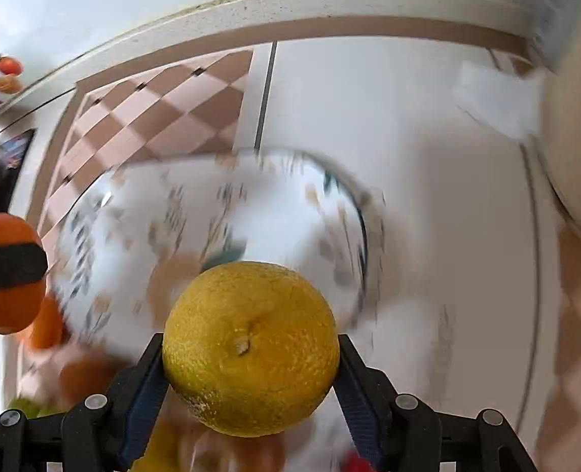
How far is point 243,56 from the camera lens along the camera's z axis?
0.285 metres

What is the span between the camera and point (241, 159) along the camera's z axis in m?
0.217

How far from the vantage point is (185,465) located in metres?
0.141

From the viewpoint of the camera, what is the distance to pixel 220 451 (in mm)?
140

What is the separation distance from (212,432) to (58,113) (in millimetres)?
496

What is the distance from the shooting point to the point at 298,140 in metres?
0.241

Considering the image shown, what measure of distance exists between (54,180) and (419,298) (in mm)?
423

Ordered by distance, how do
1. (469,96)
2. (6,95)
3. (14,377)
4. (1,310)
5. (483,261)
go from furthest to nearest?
(6,95) > (14,377) > (469,96) > (483,261) > (1,310)

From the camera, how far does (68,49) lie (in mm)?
305

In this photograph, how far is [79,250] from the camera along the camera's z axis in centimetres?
25.1

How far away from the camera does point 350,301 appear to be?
0.174 metres

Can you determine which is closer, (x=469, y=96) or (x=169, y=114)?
(x=469, y=96)

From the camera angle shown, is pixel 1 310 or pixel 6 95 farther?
pixel 6 95

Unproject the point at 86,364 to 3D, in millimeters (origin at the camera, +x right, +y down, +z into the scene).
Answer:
(-158, 100, 192)

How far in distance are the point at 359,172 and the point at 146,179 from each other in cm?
17.3

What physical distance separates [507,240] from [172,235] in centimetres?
25.4

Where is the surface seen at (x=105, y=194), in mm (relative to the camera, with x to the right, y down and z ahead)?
(-171, -42, 256)

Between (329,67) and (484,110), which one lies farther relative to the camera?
(329,67)

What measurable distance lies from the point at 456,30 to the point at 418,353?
0.306 metres

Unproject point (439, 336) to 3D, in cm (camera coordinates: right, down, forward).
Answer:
(9.8, 6.2, 17.9)

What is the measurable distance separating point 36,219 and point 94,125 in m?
0.146

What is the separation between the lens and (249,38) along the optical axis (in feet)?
0.953

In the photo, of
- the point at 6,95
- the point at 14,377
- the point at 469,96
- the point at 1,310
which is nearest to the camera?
the point at 1,310
